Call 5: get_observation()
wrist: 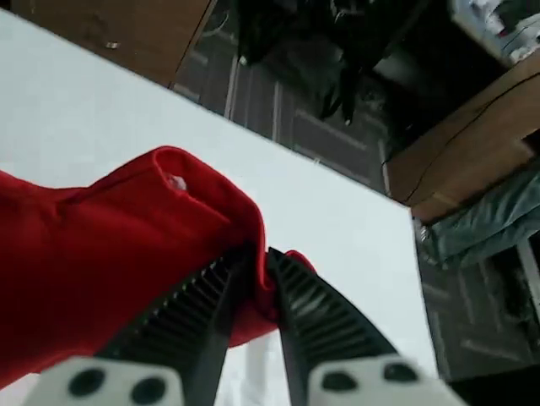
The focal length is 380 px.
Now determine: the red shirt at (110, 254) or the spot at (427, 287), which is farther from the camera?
The spot at (427, 287) sits farther back.

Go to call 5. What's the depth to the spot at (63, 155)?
0.37 m, roughly.

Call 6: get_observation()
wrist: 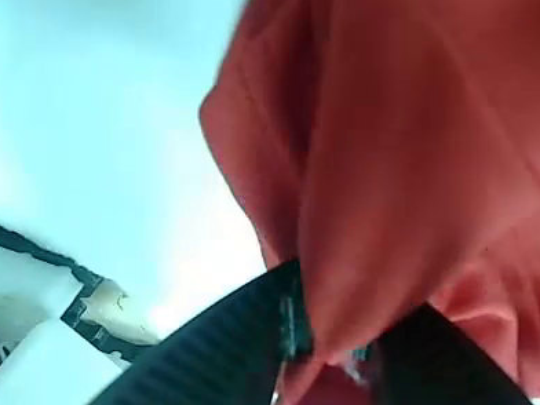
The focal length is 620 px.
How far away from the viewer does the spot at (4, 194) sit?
It's 0.22 m away.

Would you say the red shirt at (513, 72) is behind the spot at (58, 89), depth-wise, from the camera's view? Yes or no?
no

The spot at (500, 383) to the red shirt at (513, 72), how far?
It comes to 0.06 m.

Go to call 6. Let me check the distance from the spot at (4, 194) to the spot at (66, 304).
Estimated: 0.04 m.

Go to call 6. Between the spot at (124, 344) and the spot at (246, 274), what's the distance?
Looks like 0.09 m.

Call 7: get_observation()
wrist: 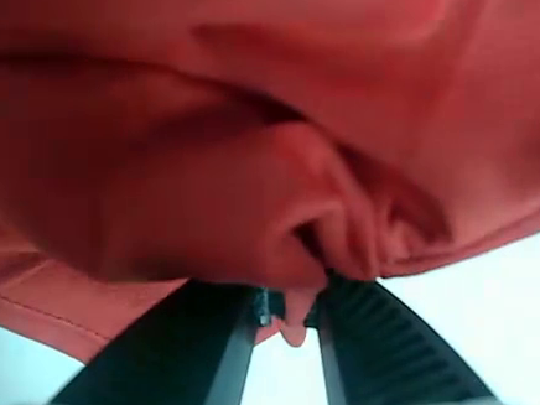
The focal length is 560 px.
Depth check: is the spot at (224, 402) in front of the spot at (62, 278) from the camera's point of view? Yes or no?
yes

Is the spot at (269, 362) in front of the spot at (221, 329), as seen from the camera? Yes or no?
no

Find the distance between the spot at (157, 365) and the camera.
0.09 m.

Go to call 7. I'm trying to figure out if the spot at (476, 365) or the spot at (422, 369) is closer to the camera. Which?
Should be the spot at (422, 369).

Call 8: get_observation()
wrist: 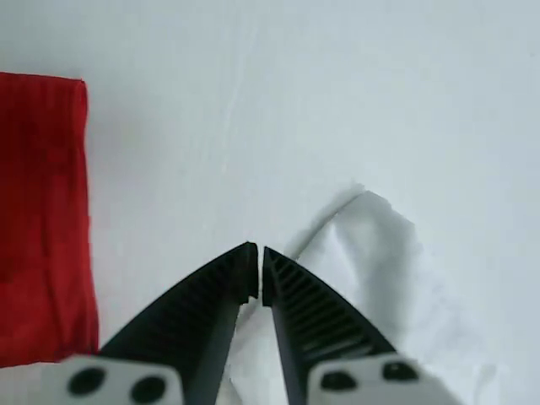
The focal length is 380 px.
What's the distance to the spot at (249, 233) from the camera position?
0.23 m or so.

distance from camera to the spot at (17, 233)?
Estimated at 0.19 m.

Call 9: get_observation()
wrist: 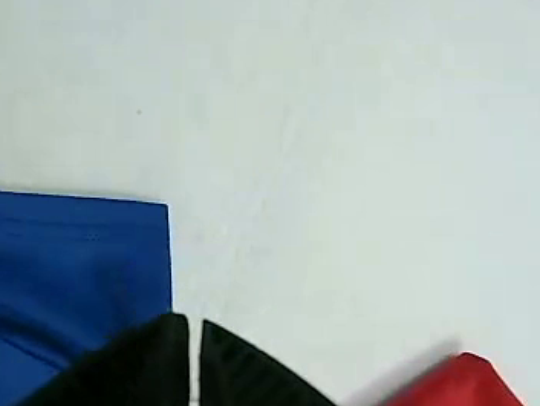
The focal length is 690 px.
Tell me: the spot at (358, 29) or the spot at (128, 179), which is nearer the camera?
Looks like the spot at (128, 179).

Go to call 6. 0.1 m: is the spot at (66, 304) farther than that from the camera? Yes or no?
yes

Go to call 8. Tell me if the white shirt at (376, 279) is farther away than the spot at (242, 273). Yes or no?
yes

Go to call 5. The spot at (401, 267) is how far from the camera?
That's 0.58 m.

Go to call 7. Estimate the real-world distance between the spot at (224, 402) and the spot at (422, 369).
It's about 0.03 m.

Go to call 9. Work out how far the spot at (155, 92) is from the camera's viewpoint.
That's 0.30 m.

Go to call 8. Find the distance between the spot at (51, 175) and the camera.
I'd say 0.20 m.

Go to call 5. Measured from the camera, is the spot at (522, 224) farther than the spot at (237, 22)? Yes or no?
no

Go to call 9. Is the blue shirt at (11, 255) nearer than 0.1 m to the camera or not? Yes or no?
no

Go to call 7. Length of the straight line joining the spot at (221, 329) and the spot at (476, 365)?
About 0.09 m, straight-line.

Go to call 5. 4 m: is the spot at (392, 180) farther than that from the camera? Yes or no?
no

